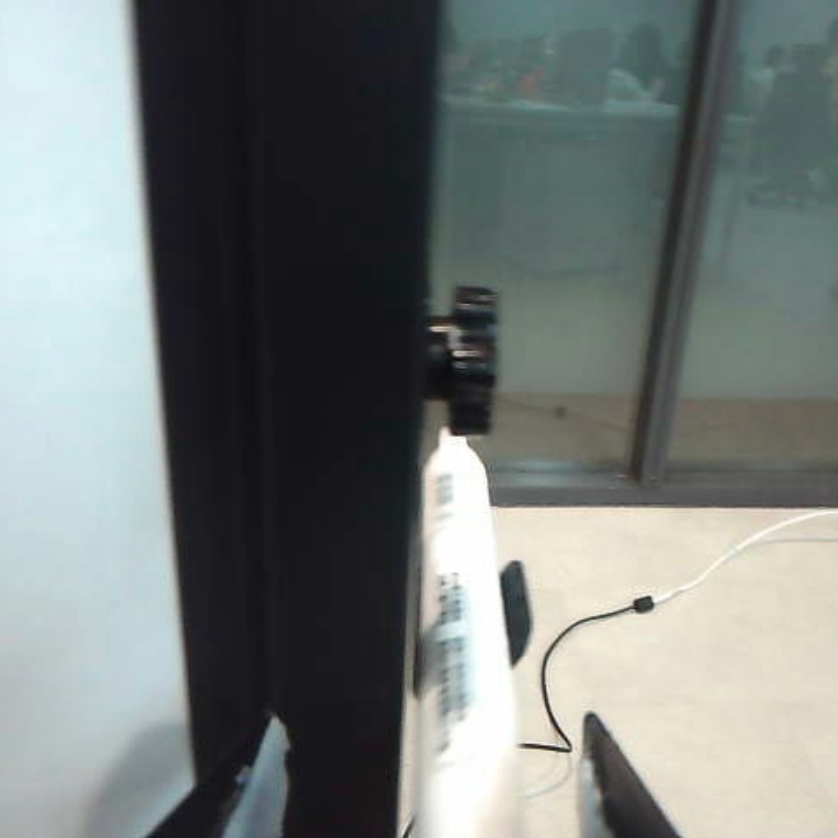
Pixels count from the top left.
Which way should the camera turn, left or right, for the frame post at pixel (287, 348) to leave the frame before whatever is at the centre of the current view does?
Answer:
right
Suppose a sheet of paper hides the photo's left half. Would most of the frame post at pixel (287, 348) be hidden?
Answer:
yes
